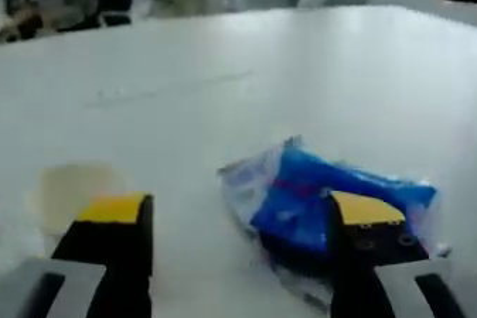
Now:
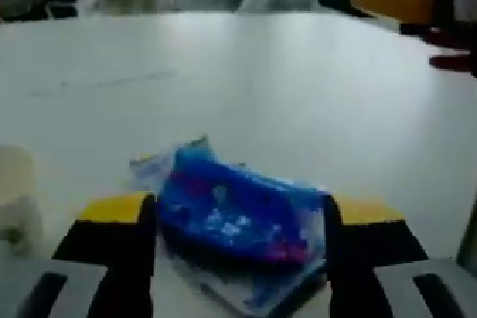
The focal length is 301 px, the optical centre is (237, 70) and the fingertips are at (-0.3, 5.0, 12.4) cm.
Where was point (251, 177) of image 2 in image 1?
[357, 175]
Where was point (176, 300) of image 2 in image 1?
[272, 309]
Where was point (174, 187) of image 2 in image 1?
[280, 193]
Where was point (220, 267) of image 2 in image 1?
[326, 274]
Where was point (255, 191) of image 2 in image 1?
[363, 190]
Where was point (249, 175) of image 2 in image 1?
[355, 173]
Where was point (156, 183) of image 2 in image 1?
[260, 189]
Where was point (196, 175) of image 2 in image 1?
[301, 179]
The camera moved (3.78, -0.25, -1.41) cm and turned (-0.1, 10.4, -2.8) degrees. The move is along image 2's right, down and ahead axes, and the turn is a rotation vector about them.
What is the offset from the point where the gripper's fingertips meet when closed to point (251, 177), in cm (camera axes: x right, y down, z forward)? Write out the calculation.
Match in image 1: (357, 175)
Lens distortion: too large to triangulate
Depth by eye ≈ 23.7 cm
Right of the camera ≈ 1.2 cm
Down from the camera ≈ 8.8 cm
Offset = (right, down, depth) - fingertips = (1.2, 8.8, 23.7) - (-0.3, 5.0, 12.4) = (1.5, 3.8, 11.3) cm
Between the fingers? no
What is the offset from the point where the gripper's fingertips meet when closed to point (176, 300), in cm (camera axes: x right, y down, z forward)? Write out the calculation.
Match in image 1: (272, 309)
Lens distortion: too large to triangulate
Depth by eye ≈ 17.6 cm
Right of the camera ≈ -4.6 cm
Down from the camera ≈ 17.5 cm
Offset = (right, down, depth) - fingertips = (-4.6, 17.5, 17.6) - (-0.3, 5.0, 12.4) = (-4.3, 12.5, 5.2) cm
Between the fingers? no
